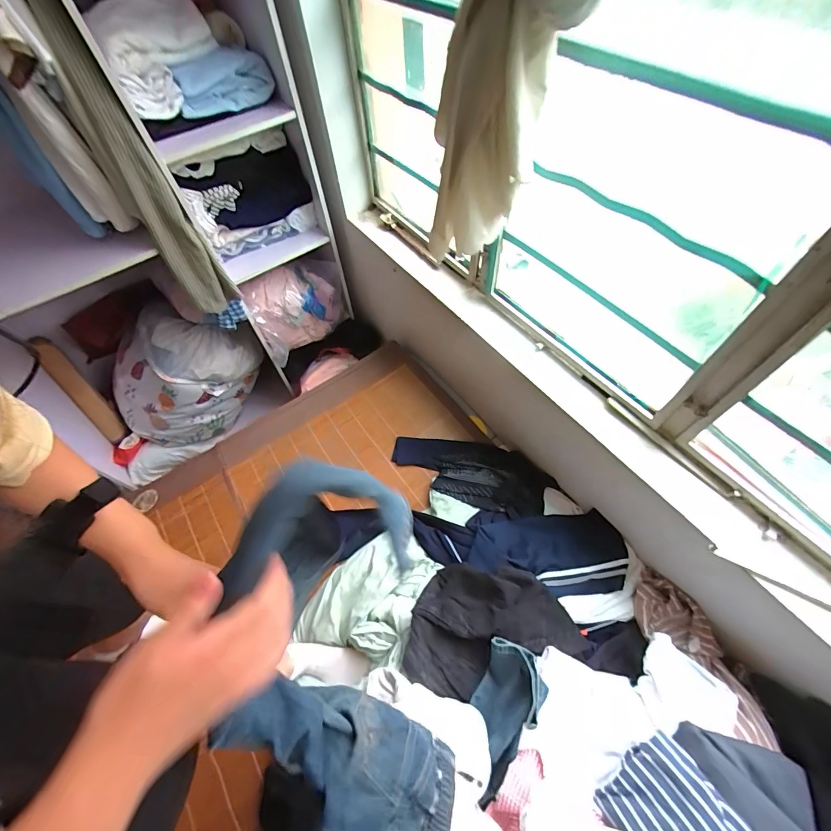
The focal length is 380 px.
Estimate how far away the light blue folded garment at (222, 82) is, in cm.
104.2
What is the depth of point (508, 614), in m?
0.81
